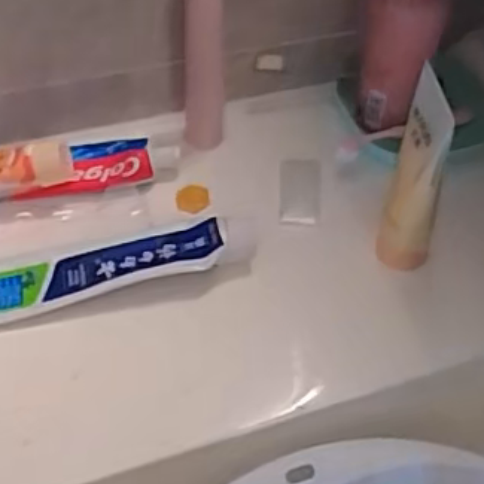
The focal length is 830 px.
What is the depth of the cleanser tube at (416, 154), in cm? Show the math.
Opposite edges: (431, 63), (388, 267)
Actual size ~ 14.5 cm
Apparent size = sqrt((431 - 388)**2 + (267 - 63)**2) = 208 px
Depth = focal length * actual size / apparent size = 830 * 14.5 / 208 = 57.9 cm
